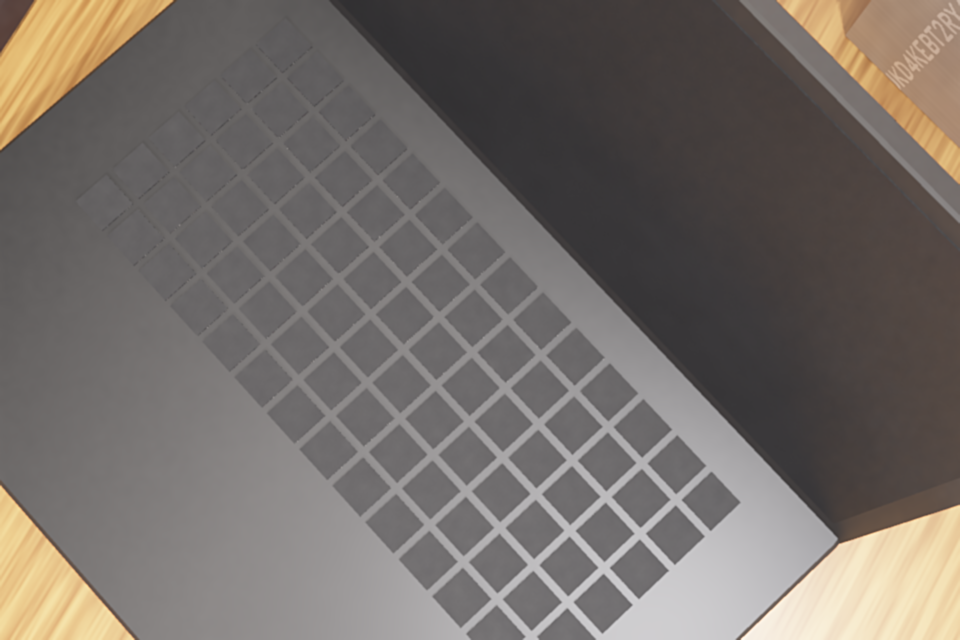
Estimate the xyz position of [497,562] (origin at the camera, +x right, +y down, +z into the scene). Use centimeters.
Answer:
(0.7, 9.2, 54.5)

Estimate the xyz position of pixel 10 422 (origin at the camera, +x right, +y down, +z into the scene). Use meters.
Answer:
(-0.182, 0.040, 0.554)

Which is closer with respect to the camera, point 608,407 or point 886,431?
point 886,431

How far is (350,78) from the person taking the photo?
572mm

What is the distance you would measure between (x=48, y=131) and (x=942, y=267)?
0.36m

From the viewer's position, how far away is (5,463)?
551 millimetres

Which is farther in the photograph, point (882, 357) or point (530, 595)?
point (530, 595)

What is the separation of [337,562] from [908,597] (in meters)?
0.22

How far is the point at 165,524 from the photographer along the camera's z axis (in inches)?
21.57

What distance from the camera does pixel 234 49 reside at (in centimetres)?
57.4

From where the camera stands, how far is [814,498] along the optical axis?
0.54 m

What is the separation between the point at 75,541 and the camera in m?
0.55

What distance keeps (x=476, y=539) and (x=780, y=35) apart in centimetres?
25.2

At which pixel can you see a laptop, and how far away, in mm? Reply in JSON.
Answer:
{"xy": [471, 320], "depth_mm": 558}

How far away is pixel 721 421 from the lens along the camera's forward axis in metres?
0.55

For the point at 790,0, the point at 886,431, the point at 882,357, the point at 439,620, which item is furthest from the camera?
the point at 790,0

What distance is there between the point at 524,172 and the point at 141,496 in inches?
7.58

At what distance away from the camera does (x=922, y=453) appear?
0.45 meters
